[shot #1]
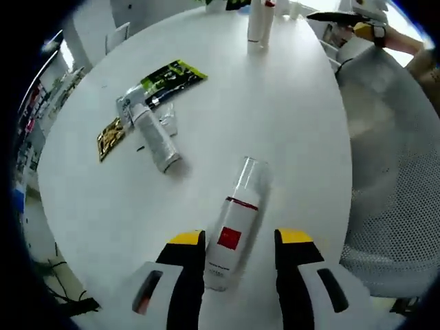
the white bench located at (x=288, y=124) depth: 172 mm
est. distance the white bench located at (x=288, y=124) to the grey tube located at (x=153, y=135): 161 mm
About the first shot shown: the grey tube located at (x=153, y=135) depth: 132 mm
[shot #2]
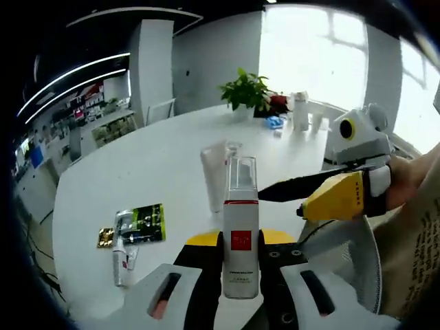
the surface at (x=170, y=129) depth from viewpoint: 854 mm
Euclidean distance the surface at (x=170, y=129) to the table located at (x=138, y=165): 418 mm
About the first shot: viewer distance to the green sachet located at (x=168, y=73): 212 mm
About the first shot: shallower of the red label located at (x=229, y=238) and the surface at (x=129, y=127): the red label located at (x=229, y=238)
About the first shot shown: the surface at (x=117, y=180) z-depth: 146 mm
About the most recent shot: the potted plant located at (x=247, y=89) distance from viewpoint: 870 mm
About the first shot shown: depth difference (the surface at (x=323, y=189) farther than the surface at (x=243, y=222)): 36 mm
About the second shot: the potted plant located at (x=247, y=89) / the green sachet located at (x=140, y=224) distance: 939 mm
